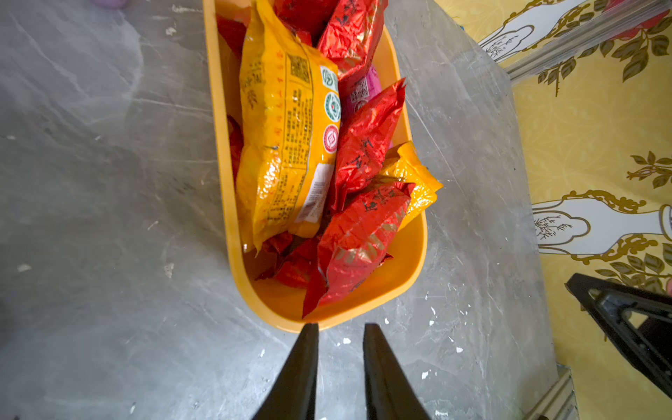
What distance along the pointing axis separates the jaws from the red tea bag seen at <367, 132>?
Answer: Something like 0.09 metres.
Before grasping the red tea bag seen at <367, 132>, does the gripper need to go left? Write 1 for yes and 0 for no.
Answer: 0
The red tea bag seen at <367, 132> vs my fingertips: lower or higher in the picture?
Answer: In the picture, the red tea bag seen at <367, 132> appears higher than the fingertips.
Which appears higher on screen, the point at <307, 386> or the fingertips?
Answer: The fingertips are higher in the photo.
